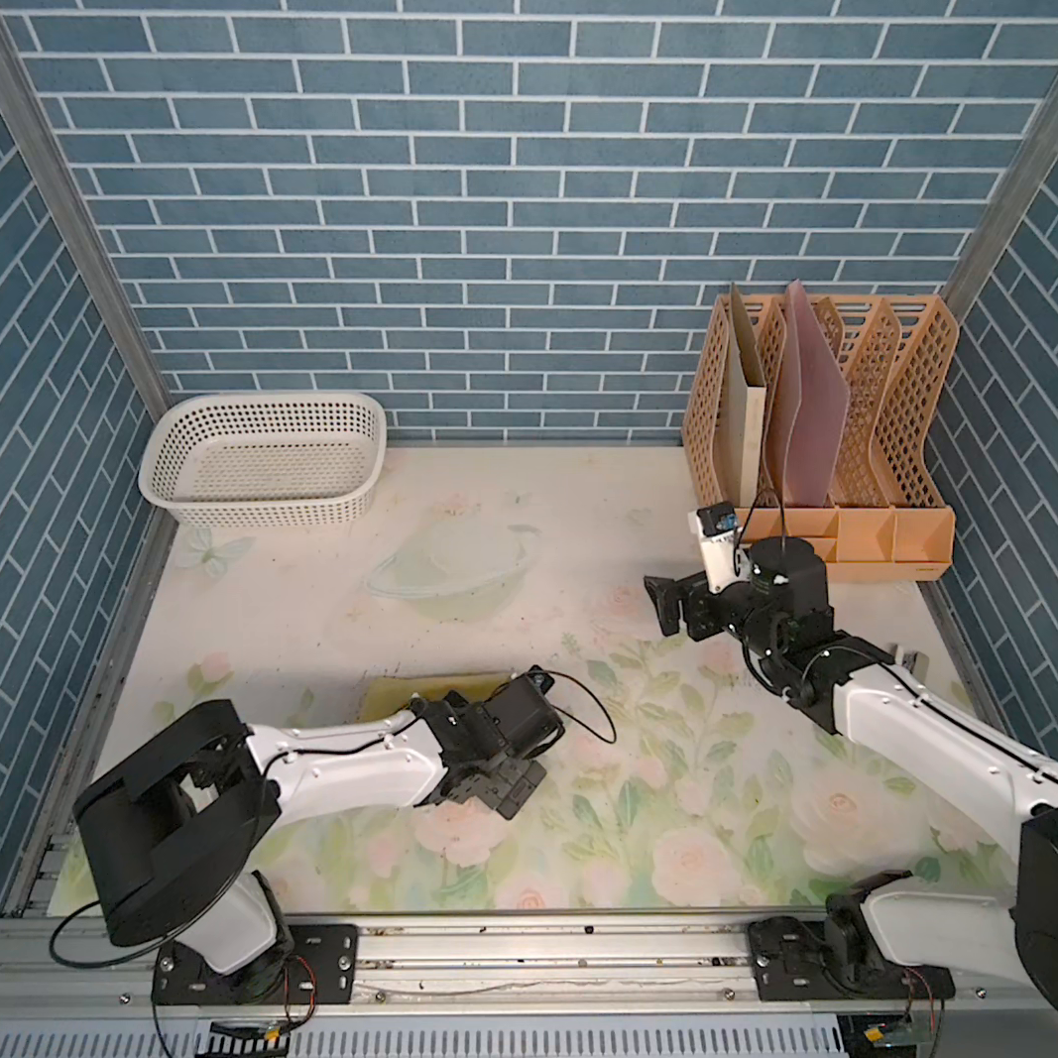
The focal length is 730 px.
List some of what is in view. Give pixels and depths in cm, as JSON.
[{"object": "pink file folder", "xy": [809, 394], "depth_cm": 93.7}, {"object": "white plastic mesh basket", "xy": [221, 462], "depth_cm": 120.5}]
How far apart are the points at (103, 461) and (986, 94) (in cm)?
122.0
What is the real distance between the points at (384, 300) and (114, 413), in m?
0.428
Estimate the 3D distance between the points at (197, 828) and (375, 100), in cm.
78.2
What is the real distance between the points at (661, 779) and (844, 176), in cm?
78.6
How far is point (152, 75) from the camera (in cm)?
82.7
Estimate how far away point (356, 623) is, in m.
1.010
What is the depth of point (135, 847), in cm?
44.3
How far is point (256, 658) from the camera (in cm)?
97.4
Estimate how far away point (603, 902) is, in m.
0.794
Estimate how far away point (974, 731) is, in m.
0.523
